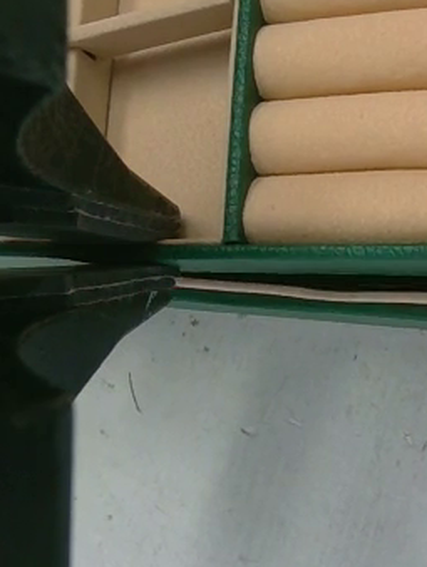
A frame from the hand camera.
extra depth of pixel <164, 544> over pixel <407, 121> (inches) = 4.3
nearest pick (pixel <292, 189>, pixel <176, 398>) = pixel <292, 189>
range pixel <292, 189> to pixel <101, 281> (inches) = 1.7
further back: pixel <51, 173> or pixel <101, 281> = pixel <101, 281>
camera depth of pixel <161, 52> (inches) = 6.1
